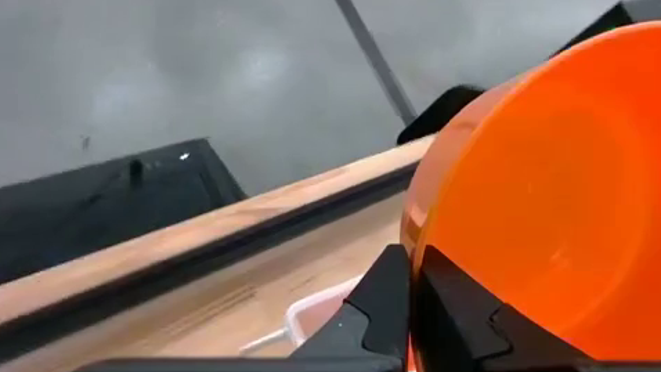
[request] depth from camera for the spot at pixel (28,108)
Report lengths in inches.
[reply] 47.5
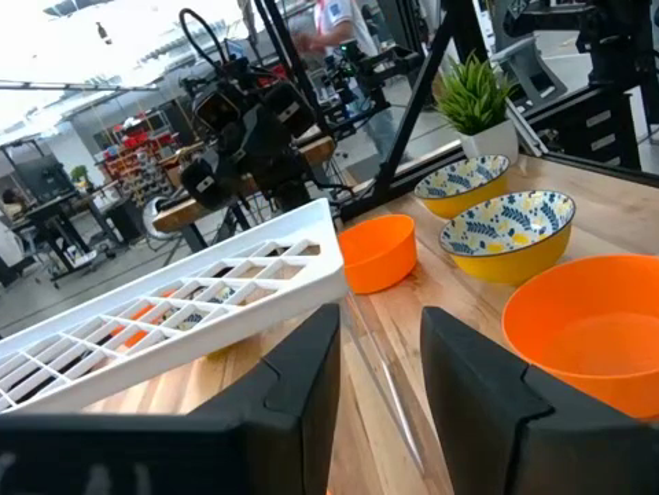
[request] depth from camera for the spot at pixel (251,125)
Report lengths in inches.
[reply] 21.3
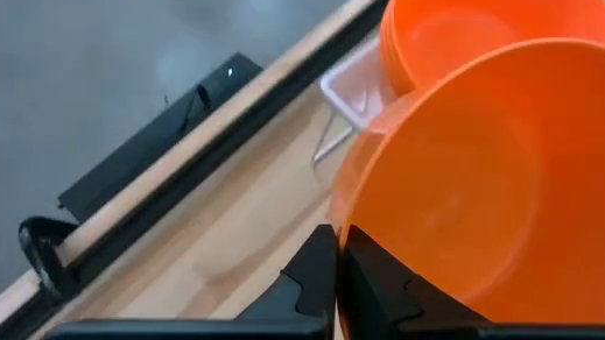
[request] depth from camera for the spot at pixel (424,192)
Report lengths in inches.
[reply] 5.5
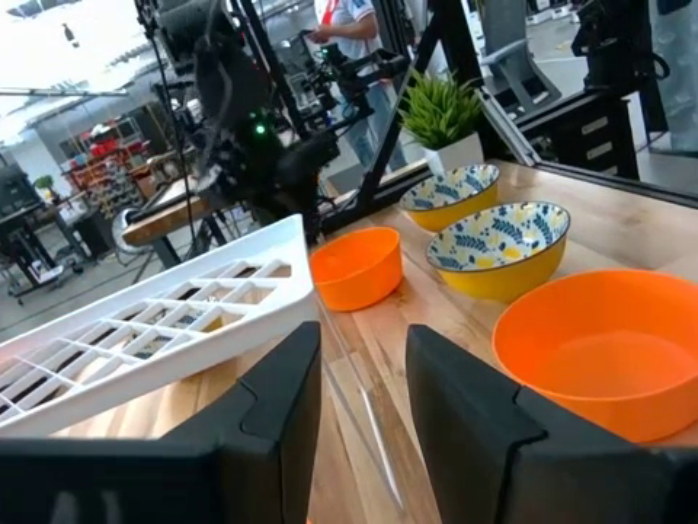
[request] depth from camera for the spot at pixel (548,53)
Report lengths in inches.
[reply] 98.2
